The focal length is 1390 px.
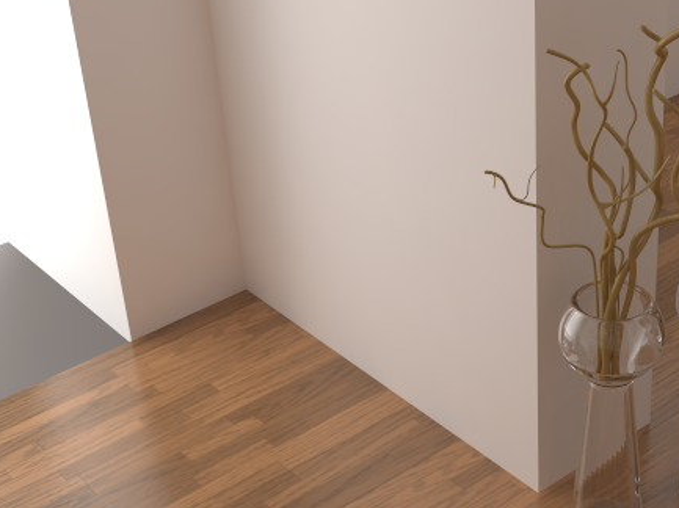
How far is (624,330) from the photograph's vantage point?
2.52m

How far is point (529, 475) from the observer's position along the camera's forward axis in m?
2.95

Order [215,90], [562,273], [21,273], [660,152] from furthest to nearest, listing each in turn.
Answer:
[21,273] > [215,90] > [562,273] > [660,152]

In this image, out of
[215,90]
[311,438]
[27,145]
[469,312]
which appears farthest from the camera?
[27,145]

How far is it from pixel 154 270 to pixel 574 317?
1.32 metres

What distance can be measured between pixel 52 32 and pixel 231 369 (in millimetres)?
908

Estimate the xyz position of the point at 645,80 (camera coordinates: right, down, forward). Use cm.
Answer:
(59, -33, 265)

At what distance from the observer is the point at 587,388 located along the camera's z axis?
269cm

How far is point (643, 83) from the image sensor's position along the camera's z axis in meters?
2.65

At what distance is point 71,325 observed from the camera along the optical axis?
14.2 feet

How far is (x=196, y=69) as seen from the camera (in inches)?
133

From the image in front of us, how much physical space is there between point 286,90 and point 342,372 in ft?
2.31

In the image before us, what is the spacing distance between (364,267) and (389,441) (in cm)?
40

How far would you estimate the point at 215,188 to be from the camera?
3552 mm

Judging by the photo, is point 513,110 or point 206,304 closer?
point 513,110

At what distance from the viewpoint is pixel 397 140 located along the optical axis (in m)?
2.89

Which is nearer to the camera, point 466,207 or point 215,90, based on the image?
point 466,207

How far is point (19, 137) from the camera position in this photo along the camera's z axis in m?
3.69

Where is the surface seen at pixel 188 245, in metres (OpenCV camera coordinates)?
(-0.38, -0.02, 3.57)

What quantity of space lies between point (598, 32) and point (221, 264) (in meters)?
1.45

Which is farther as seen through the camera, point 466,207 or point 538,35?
point 466,207

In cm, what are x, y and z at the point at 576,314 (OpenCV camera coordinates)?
(44, 11, 256)

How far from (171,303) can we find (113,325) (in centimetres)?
17
